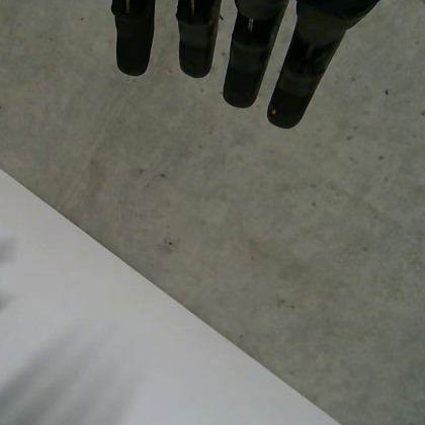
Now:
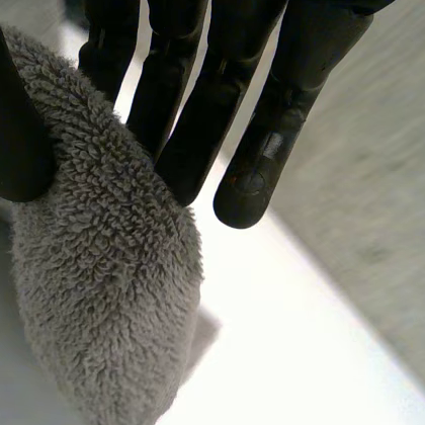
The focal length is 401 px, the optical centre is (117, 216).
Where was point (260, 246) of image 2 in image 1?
[69, 268]
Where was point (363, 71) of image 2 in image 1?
[120, 107]
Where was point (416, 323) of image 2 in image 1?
[209, 290]
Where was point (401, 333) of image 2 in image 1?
[202, 301]
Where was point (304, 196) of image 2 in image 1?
[108, 214]
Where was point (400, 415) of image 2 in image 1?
[195, 365]
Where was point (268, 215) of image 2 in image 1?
[85, 236]
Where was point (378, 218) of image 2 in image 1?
[162, 217]
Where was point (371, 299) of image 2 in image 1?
[176, 281]
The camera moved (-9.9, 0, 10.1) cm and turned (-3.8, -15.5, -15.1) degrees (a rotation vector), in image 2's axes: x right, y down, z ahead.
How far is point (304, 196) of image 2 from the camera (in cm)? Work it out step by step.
In image 1: (108, 214)
Lens distortion: small
Corrected for the turn = (108, 214) rotated by (3.8, 15.5, 15.1) degrees = (222, 199)
Disparity in x = 222 - 304 = -82 px
Pixels from centre = 222 - 117 = 105 px
Depth = (focal length * move right - pixels from centre * move ahead) / disparity = (401 * (-9.9) - 105 * 10.1) / (-82) = (-3969.9 - 1060.5) / (-82) = -5030.4 / (-82) = 61.3 cm
